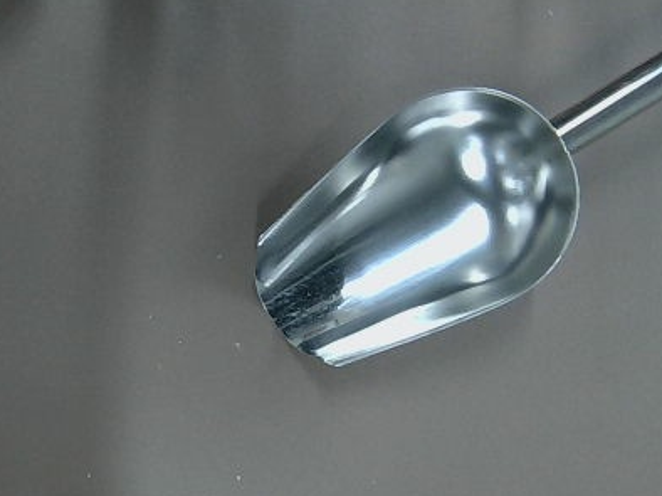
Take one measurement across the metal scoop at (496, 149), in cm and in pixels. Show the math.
True span ≈ 8.4 cm
Edges: (457, 90), (563, 250)
Apparent span = sqrt((563 - 457)^2 + (250 - 90)^2) = 192 px
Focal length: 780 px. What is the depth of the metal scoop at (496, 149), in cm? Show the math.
Distance from the camera = focal length * true span / apparent span = 780 * 8.4 / 192 = 34.1 cm
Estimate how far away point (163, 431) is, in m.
0.364
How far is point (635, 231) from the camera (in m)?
0.380
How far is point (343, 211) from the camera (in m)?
0.348
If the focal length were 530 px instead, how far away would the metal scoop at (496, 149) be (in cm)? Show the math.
Distance from the camera = focal length * true span / apparent span = 530 * 8.4 / 192 = 23.2 cm
